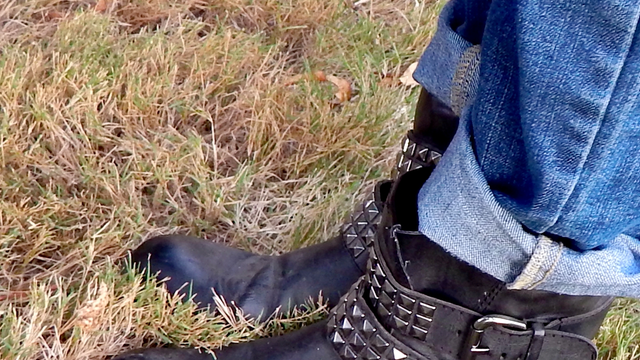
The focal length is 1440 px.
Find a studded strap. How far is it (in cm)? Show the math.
Pixel: (373, 197)
Endpoints: (348, 249), (424, 141)
Size in the image = √((424 - 348)² + (249 - 141)²) = 132 px
Physical size ≈ 7.4 cm
Depth = focal length · physical size / size in the image = 1440 · 7.4 / 132 = 80.7 cm
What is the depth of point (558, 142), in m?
0.62
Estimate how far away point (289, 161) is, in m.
0.94
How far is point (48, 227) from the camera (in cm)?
82.1
